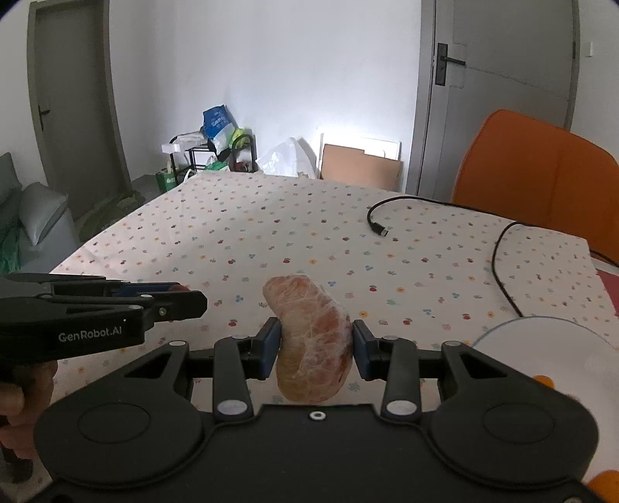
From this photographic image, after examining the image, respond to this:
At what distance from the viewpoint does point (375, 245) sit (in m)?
0.31

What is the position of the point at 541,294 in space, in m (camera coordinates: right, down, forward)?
(0.239, 0.042, 0.238)

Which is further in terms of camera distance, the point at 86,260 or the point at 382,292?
the point at 86,260

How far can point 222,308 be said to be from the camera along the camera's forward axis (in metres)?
0.23

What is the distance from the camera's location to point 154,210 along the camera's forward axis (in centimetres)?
38.9

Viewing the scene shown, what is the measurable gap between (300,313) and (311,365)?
1.07 inches

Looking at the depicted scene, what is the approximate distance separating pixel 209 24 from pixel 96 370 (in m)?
2.12

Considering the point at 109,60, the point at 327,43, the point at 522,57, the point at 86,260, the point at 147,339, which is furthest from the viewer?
the point at 109,60

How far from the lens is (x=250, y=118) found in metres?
1.71

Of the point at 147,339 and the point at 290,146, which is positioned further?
the point at 290,146

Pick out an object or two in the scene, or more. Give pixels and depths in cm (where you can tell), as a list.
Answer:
- large peeled pink pomelo segment (311,341): 12.3 cm
- white plate (542,348): 16.1 cm
- black USB cable (379,228)

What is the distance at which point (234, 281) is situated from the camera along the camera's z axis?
0.26 m

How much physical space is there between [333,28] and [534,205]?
4.608 feet

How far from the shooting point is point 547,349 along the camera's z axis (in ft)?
0.53

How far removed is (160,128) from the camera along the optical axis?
2001 millimetres

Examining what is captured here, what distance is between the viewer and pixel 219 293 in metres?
0.25

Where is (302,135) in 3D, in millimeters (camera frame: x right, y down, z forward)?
(-96, -730, 1652)

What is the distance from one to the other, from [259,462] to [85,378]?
228 mm
